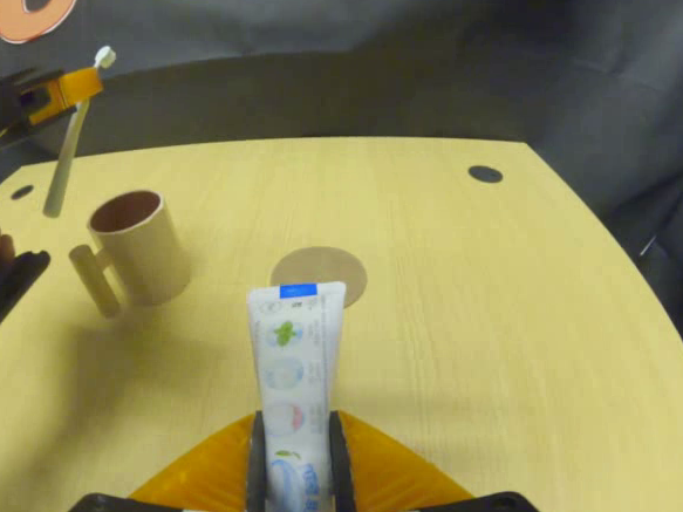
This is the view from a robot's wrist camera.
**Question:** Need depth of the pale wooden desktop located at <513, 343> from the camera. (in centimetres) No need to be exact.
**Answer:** 30

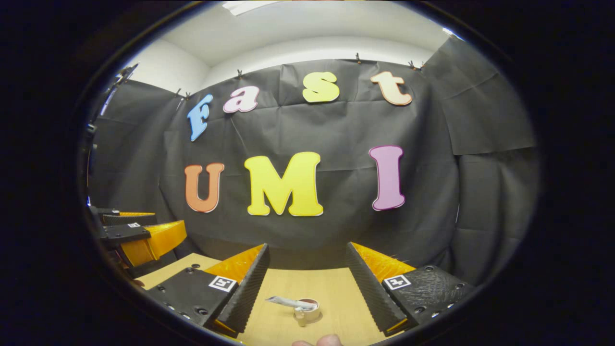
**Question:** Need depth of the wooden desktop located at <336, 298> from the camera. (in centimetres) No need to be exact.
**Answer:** 44

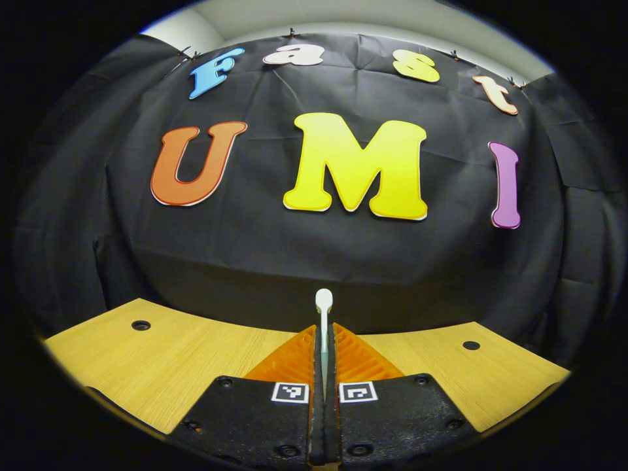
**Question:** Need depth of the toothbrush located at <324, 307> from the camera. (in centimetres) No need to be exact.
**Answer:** 15

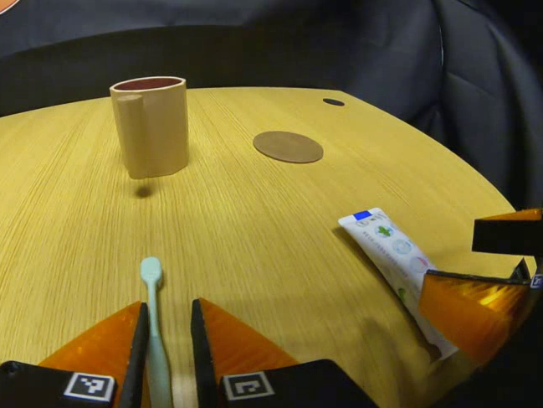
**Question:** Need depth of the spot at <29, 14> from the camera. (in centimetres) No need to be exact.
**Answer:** 22

